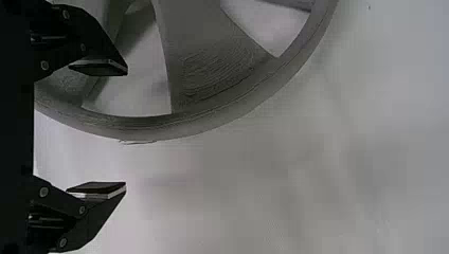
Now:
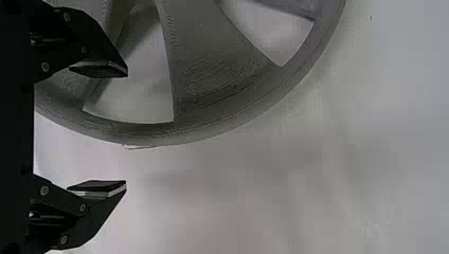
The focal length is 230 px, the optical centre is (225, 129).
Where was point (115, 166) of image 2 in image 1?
[114, 165]
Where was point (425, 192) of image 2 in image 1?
[438, 184]
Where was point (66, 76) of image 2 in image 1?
[65, 75]
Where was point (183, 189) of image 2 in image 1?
[183, 188]
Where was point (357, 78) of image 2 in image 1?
[358, 68]
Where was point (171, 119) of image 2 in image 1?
[168, 112]
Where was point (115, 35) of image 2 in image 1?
[113, 35]
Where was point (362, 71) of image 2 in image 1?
[363, 61]
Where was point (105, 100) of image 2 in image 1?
[104, 99]
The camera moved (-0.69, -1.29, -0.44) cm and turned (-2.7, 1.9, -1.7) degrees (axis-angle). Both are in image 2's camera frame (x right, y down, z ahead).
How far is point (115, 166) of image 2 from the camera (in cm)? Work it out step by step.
Match in image 1: (114, 165)
Lens distortion: small
Without the rotation = (114, 165) rotated by (2.7, -1.9, 1.7) degrees = (104, 151)
Disparity in y = 151 - 166 = -15 px
Pixels from centre = 151 - 129 = 22 px
Depth = (focal length × move down - pixels from centre × move ahead) / disparity = (230 × (-1.29) - 22 × (-0.44)) / (-15) = (-296.7 - (-9.68)) / (-15) = -287.02 / (-15) = 19.1 cm
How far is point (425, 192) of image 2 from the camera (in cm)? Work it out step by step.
Match in image 1: (438, 184)
Lens distortion: small
Without the rotation = (438, 184) rotated by (2.7, -1.9, 1.7) degrees = (421, 177)
Disparity in y = 177 - 192 = -15 px
Pixels from centre = 177 - 129 = 48 px
Depth = (focal length × move down - pixels from centre × move ahead) / disparity = (230 × (-1.29) - 48 × (-0.44)) / (-15) = (-296.7 - (-21.12)) / (-15) = -275.58 / (-15) = 18.4 cm
